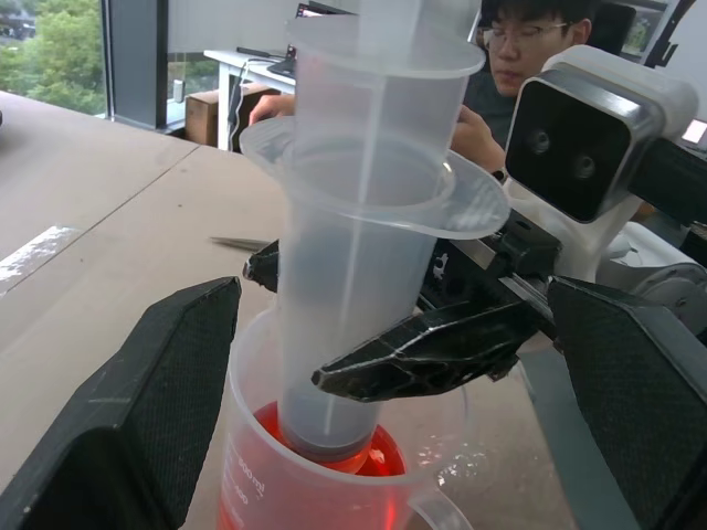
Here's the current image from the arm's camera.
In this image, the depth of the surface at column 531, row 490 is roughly 239 millimetres.
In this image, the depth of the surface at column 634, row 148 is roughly 119 millimetres.
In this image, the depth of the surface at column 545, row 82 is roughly 131 millimetres.
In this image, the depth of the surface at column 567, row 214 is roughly 140 millimetres.
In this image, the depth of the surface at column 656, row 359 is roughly 64 millimetres.
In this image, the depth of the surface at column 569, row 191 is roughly 137 millimetres.
